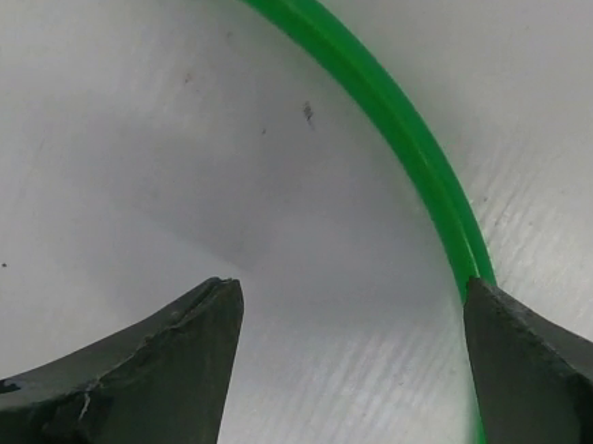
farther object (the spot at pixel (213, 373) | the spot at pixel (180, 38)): the spot at pixel (180, 38)
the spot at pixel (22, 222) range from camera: 16.4 cm
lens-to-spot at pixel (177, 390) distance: 10.2 cm
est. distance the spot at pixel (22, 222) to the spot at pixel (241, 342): 7.3 cm
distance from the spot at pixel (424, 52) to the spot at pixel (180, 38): 6.8 cm
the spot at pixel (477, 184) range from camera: 15.3 cm
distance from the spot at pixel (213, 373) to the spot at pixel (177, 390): 2.4 cm
